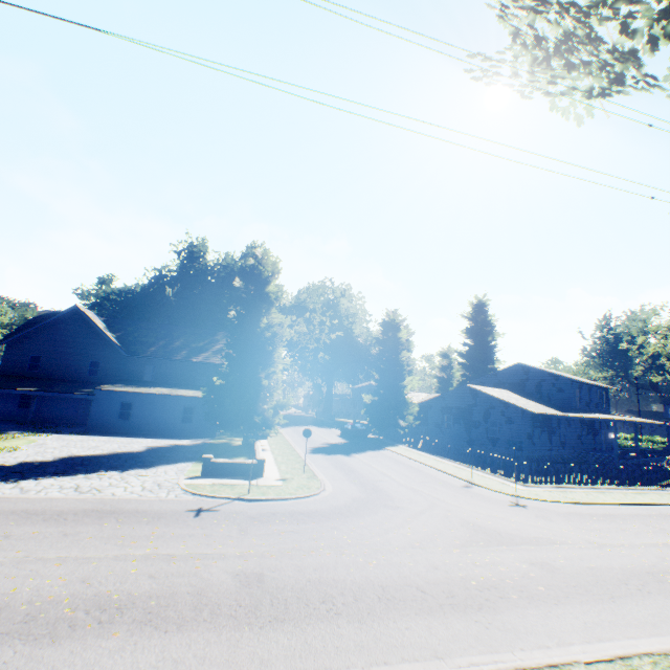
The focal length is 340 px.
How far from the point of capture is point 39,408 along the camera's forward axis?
103 feet

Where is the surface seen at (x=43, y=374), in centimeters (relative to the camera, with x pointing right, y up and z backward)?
(-2766, -372, -3178)

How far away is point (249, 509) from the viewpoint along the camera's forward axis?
1198 cm

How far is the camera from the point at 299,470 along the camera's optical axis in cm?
1848

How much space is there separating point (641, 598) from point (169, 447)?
2399 centimetres

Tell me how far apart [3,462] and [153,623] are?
1584 centimetres

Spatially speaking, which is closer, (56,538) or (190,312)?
(56,538)

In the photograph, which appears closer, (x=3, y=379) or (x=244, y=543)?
(x=244, y=543)

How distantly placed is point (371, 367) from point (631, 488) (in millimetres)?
54366

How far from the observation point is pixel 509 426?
29.8 m

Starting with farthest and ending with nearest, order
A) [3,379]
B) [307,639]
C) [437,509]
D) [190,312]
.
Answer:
[190,312], [3,379], [437,509], [307,639]

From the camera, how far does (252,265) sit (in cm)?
2777

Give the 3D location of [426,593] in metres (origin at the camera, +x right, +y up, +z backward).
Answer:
(2.04, -5.74, -7.45)

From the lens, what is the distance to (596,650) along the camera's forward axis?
6039mm

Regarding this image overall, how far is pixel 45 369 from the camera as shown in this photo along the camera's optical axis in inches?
1256

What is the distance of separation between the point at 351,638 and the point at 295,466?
14.1 meters

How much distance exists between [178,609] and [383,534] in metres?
6.31

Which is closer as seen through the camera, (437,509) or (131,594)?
(131,594)

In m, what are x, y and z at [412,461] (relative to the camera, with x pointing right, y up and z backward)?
(5.95, -9.62, -25.55)

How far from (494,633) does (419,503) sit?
826 cm

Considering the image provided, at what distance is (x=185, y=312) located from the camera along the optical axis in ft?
151

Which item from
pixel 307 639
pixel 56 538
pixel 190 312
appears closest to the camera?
pixel 307 639

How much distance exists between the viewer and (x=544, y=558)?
9.76 m
